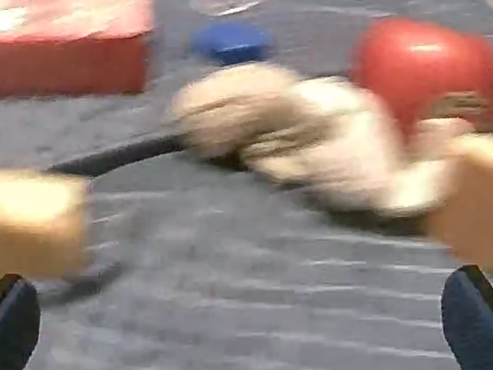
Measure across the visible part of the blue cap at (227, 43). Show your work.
Real span ≈ 4.7 cm
Endpoints: (190, 48), (270, 38)
Span in pixels = √((270 - 190)² + (48 - 38)²) = 81 px
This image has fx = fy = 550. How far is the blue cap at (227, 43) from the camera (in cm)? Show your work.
Distance = focal length · real span / span in pixels = 550 · 4.7 / 81 = 31.9 cm
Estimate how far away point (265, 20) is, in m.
0.360
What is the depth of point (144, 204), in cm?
23.4
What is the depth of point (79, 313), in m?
0.192
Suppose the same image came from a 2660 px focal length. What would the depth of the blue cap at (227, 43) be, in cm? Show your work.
Distance = focal length · real span / span in pixels = 2660 · 4.7 / 81 = 154.3 cm
